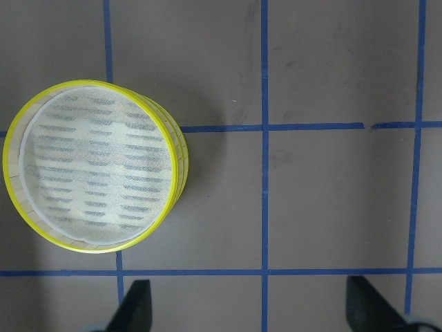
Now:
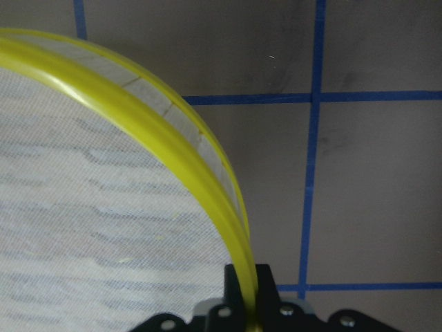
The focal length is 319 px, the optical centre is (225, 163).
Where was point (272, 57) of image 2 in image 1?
[235, 101]
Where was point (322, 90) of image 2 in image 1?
[269, 123]
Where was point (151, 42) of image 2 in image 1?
[155, 92]
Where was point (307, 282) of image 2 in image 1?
[268, 267]
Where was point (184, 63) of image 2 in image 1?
[176, 105]
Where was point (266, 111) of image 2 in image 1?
[232, 136]
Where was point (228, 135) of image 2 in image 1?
[207, 154]
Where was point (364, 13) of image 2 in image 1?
[294, 73]
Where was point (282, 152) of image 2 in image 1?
[244, 165]
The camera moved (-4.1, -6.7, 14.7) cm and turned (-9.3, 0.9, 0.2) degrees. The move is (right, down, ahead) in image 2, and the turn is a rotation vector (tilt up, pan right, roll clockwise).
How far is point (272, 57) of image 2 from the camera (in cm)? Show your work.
Same point in image 1: (235, 101)
Lens distortion: small
Corrected for the turn = (235, 101) rotated by (9.3, -0.9, -0.2) degrees = (230, 45)
Parallax in x = 230 - 272 = -42 px
Pixels from centre = 230 - 225 = 5 px
Depth = (focal length · move right - pixels from centre · move ahead) / parallax = (319 · (-4.1) - 5 · 14.7) / (-42) = (-1307.9 - 73.5) / (-42) = -1381.4 / (-42) = 32.9 cm
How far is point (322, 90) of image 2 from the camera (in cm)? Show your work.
Same point in image 1: (269, 123)
Lens distortion: small
Corrected for the turn = (269, 123) rotated by (9.3, -0.9, -0.2) degrees = (265, 69)
Parallax in x = 265 - 322 = -57 px
Pixels from centre = 265 - 225 = 40 px
Depth = (focal length · move right - pixels from centre · move ahead) / parallax = (319 · (-4.1) - 40 · 14.7) / (-57) = (-1307.9 - 588) / (-57) = -1895.9 / (-57) = 33.3 cm
